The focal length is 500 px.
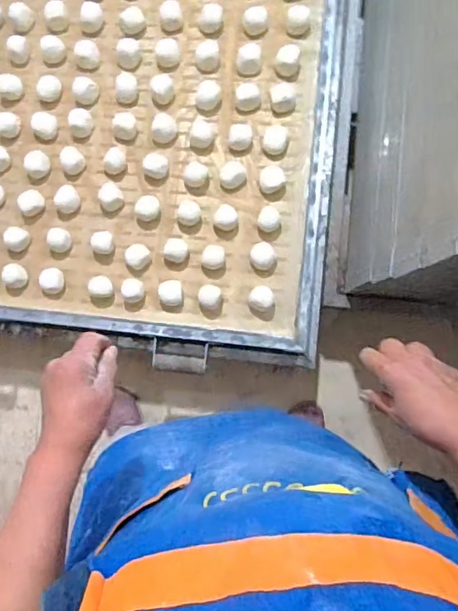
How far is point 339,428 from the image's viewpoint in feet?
3.749

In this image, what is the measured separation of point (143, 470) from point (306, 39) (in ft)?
2.761

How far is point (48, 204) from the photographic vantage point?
0.960 meters

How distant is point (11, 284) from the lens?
931 mm

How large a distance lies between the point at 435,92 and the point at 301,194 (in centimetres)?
37.6

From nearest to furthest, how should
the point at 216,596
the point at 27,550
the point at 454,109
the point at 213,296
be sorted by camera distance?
the point at 216,596
the point at 27,550
the point at 454,109
the point at 213,296

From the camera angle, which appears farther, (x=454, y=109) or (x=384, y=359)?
(x=454, y=109)

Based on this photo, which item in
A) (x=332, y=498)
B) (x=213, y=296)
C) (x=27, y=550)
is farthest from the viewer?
(x=213, y=296)

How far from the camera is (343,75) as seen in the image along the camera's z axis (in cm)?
102.6

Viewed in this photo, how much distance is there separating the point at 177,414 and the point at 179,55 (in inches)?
30.17

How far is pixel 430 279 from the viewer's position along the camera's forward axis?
879mm

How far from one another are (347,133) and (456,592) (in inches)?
35.78

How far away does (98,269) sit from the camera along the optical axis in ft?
3.164

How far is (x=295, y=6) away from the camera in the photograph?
959mm

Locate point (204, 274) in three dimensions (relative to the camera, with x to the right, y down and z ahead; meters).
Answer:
(-0.058, -0.063, 0.980)

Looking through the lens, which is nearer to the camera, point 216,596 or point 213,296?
point 216,596

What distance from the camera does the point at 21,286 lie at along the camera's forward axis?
93.9cm

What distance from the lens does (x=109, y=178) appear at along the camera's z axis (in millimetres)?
957

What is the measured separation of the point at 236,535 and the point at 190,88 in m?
0.951

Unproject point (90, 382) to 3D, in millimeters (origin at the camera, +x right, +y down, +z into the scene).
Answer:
(-121, 66, 414)

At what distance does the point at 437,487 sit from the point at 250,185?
64.5 centimetres

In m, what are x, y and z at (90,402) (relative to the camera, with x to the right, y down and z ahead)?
(-0.120, 0.082, 0.407)

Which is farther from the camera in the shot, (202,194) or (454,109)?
(202,194)
